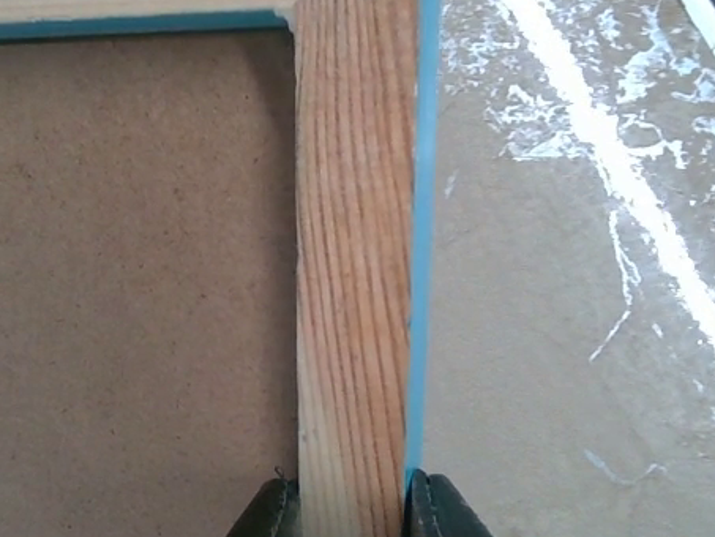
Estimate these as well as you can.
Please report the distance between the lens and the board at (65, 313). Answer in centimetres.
10 cm
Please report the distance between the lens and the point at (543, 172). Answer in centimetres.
23 cm
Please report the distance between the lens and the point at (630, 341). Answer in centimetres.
23 cm
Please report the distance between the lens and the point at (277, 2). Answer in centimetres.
8 cm
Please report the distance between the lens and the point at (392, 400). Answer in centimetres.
8 cm
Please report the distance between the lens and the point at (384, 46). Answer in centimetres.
7 cm
